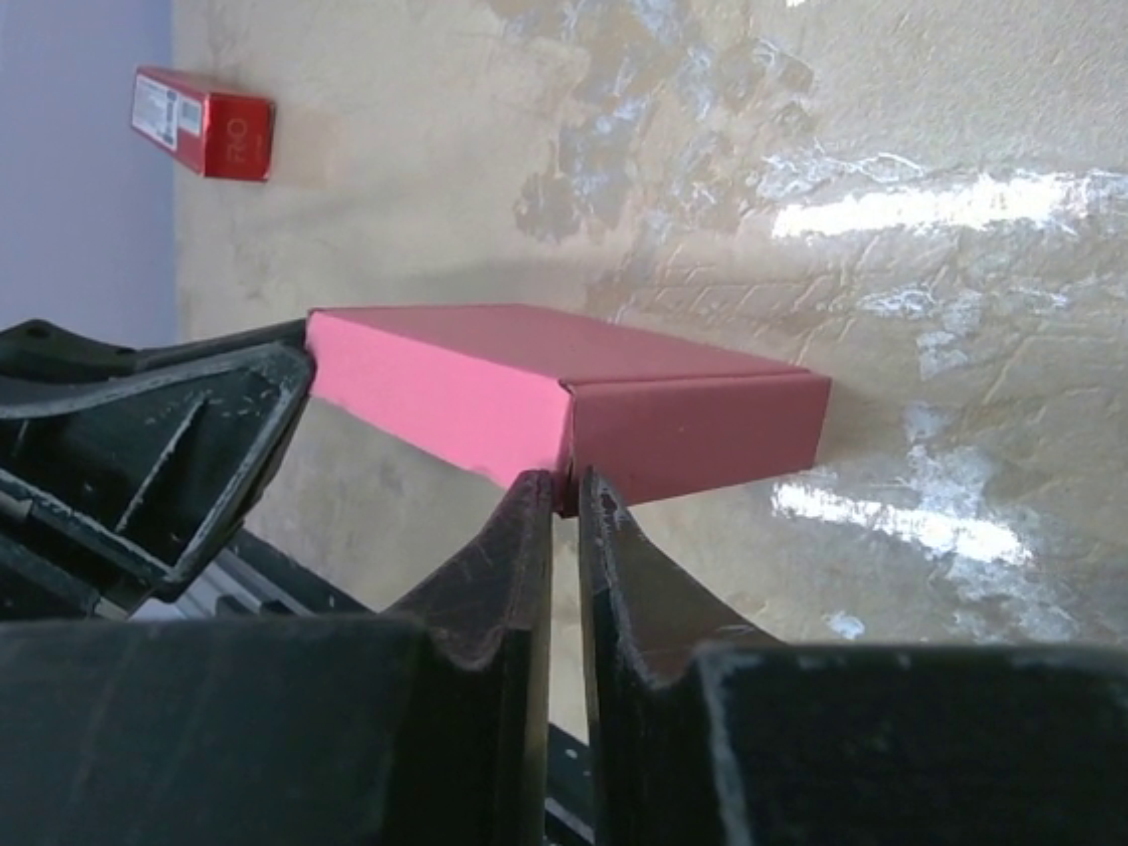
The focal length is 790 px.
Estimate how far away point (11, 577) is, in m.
0.247
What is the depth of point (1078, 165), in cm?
15.0
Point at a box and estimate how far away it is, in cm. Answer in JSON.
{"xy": [503, 390], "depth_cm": 15.9}
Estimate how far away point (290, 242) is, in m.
0.463
